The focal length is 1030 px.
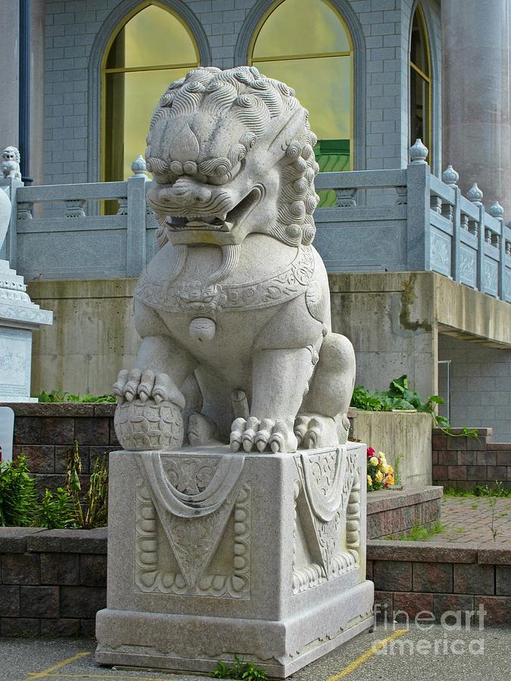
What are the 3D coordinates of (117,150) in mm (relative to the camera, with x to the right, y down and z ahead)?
(-2569, -3536, 19266)

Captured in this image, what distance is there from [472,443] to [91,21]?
38.3 ft

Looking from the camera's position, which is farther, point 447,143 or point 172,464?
point 447,143

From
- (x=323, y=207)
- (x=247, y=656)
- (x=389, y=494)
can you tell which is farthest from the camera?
(x=323, y=207)

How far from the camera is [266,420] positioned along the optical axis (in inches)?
185

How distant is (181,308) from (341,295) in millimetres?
6955

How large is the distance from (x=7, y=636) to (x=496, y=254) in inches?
442

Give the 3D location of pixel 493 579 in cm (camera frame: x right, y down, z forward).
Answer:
(128, 128, 553)

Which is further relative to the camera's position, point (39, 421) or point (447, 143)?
point (447, 143)

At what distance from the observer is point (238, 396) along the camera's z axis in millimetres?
5191

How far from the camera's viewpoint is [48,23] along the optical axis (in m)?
19.3

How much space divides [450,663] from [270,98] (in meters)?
2.77

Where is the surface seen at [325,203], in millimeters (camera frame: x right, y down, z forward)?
(1210, -2375, 17953)

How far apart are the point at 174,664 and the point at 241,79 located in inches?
106

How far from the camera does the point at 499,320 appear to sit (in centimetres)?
1501

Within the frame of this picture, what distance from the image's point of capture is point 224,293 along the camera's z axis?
4.78m

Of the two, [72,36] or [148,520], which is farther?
[72,36]

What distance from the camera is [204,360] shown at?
5.08 m

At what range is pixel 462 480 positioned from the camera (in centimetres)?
1180

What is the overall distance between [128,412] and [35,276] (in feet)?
27.2

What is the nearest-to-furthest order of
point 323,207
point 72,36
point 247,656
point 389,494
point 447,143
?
point 247,656
point 389,494
point 323,207
point 447,143
point 72,36

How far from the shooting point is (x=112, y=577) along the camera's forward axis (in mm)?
4766

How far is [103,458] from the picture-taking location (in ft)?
24.9
